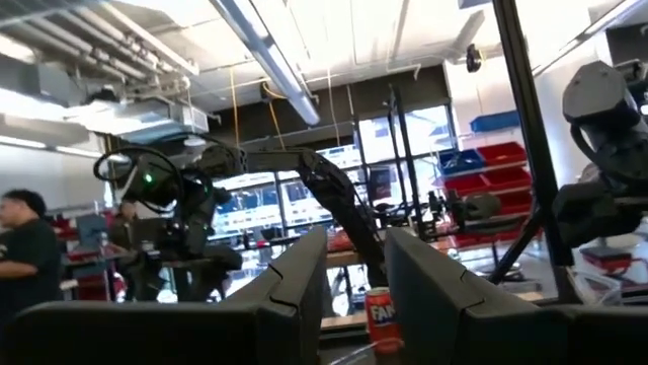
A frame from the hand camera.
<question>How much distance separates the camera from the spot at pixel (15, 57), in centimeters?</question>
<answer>Estimated at 321.4 cm.</answer>
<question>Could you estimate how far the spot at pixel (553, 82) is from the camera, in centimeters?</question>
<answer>Somewhere near 379.2 cm.</answer>
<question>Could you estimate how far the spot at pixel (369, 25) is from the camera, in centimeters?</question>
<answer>The spot at pixel (369, 25) sits about 373.3 cm away.</answer>
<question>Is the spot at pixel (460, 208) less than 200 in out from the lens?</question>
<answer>yes</answer>
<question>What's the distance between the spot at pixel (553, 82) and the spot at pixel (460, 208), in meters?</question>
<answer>About 2.607 m, straight-line.</answer>
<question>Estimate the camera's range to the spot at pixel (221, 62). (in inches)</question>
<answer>It's about 161.0 in away.</answer>
